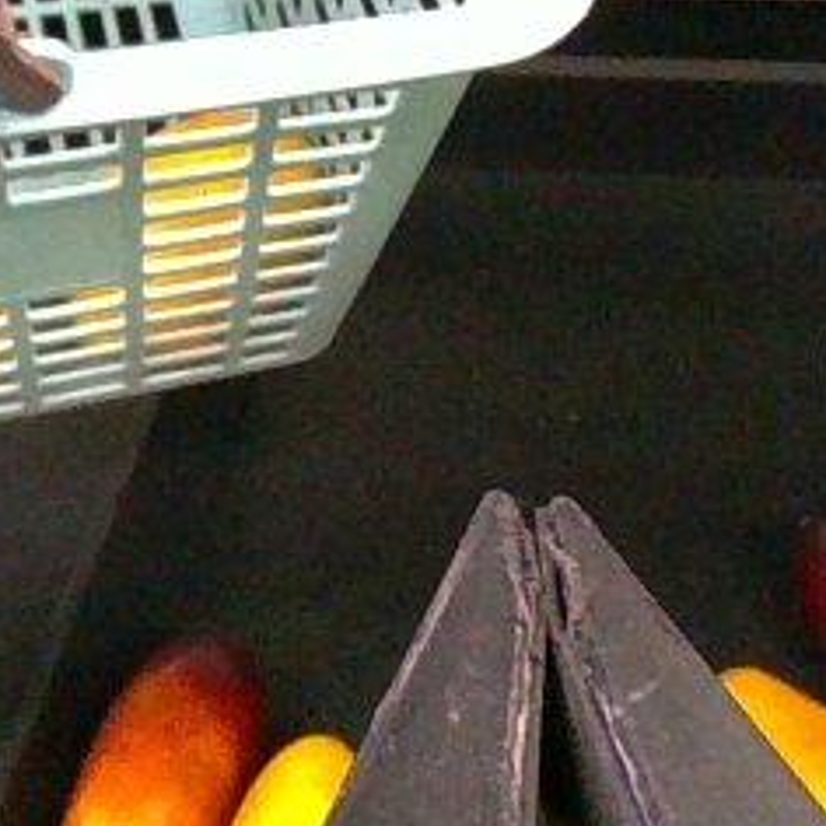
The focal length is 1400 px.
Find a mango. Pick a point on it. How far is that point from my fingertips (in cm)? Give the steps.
Where the fingertips would meet: at (523, 547), depth ≈ 10.0 cm
Mango: at (176, 750), depth ≈ 49.4 cm
Forward = object depth - fingertip depth = 49.4 - 10.0 = 39.4 cm
Right of the fingertips ≈ -9.2 cm
Down from the fingertips ≈ 16.1 cm
Total distance = √(forward² + right² + down²) = √(39.4² + (-9.2)² + 16.1²) = 43.5 cm
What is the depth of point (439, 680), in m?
0.077
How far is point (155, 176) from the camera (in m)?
0.304
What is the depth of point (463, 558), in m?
0.089
